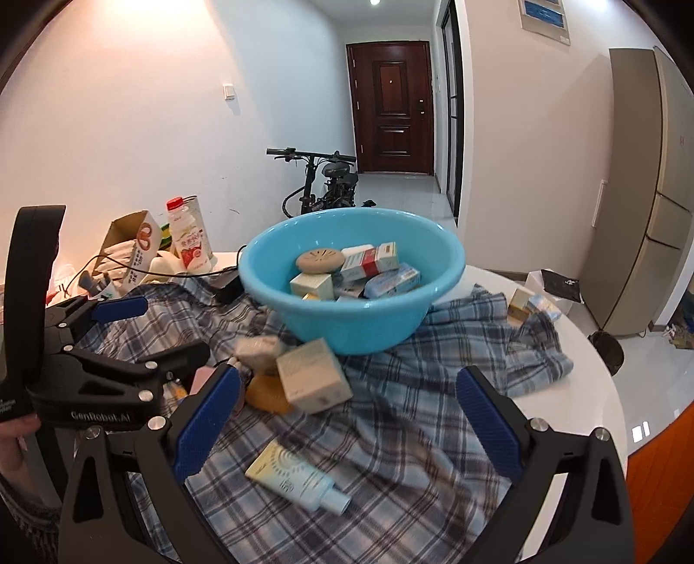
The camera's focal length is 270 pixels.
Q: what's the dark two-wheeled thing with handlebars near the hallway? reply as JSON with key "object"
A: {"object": "bicycle"}
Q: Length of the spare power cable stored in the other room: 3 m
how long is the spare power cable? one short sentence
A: The spare power cable is 3 m long.
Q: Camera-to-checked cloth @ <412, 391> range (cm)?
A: 29.6
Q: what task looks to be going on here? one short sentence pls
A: Small items on a table are being picked up and sorted into or out of a basin.
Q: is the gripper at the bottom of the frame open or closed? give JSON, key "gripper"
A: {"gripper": "open"}
